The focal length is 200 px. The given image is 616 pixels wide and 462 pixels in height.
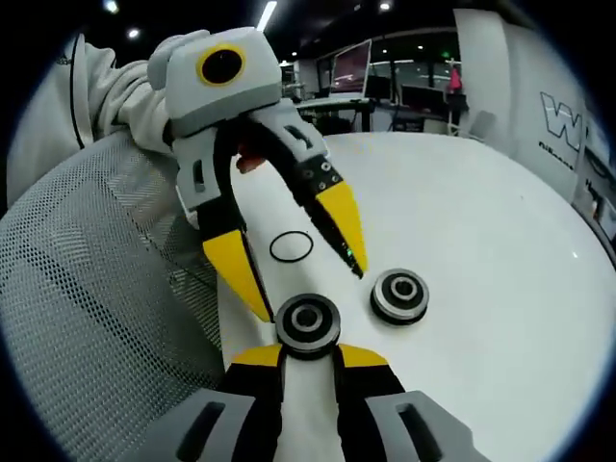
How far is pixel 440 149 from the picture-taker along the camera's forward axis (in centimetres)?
45.7

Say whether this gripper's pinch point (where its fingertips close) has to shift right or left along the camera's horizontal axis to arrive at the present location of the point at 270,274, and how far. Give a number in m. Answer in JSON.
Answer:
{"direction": "left", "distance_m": 0.039}

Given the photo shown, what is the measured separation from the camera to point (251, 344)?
128 millimetres

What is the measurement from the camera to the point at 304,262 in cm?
18.3

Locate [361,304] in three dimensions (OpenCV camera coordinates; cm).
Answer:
(3.8, 4.5, 14.5)

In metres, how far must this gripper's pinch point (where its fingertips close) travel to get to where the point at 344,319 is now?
0.025

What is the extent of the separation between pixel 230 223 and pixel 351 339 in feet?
0.345

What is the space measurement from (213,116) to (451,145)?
0.729 metres

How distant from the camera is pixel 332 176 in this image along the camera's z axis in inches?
4.18

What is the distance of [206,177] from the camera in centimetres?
10.0

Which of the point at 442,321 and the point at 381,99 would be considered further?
the point at 381,99

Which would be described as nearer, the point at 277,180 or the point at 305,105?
the point at 277,180

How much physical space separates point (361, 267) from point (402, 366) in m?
0.076

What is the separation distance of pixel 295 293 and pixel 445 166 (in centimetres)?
41.7

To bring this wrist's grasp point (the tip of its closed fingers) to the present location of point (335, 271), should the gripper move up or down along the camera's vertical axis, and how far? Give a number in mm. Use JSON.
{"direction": "up", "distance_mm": 38}

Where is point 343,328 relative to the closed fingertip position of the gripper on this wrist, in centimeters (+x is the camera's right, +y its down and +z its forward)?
(1.9, -0.3, 0.7)

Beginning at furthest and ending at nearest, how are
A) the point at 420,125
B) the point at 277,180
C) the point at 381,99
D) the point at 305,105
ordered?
the point at 381,99, the point at 420,125, the point at 305,105, the point at 277,180

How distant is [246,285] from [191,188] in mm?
64

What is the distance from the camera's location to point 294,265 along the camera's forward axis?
0.593 feet

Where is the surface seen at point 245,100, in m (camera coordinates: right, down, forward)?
(-0.041, -0.091, 0.101)

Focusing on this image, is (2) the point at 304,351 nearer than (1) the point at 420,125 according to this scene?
Yes

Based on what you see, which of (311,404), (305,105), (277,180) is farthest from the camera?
(305,105)

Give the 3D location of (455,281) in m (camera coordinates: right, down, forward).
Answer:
(0.130, 0.033, 0.147)

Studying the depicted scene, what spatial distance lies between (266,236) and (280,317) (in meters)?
0.112

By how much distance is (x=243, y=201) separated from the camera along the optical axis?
0.916ft

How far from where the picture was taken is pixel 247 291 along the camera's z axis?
0.293 ft

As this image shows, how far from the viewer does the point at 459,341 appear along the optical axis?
108 mm
